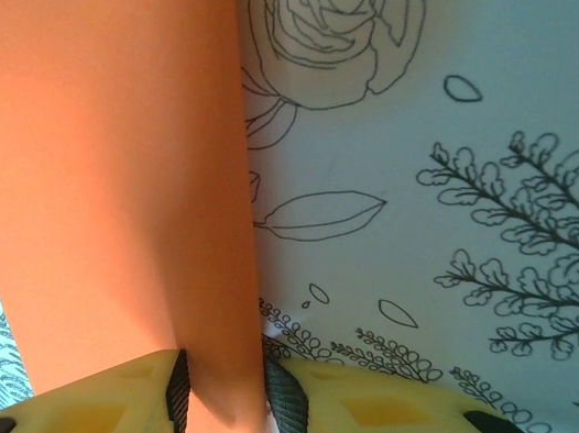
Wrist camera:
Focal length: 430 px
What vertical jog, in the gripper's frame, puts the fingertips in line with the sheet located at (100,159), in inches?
Up by 1.7 in.
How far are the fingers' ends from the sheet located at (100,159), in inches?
Approximately 2.1 in.
